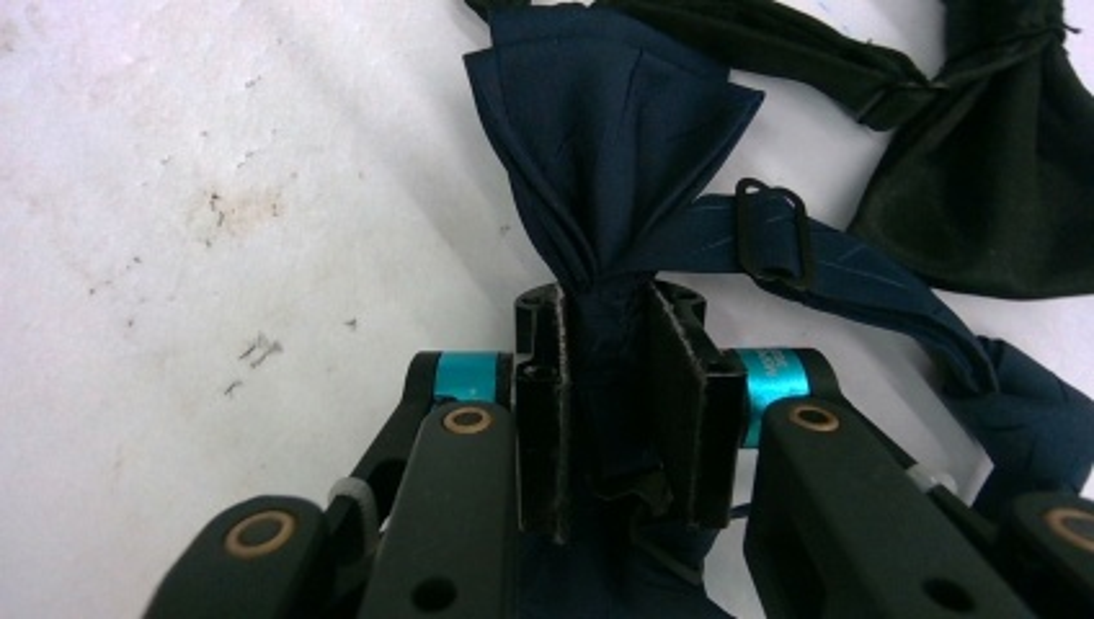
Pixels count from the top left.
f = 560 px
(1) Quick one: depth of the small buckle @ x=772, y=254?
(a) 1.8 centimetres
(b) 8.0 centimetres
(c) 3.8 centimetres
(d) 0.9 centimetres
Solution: (b) 8.0 centimetres
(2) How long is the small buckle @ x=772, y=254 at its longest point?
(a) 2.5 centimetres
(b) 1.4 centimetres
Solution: (b) 1.4 centimetres
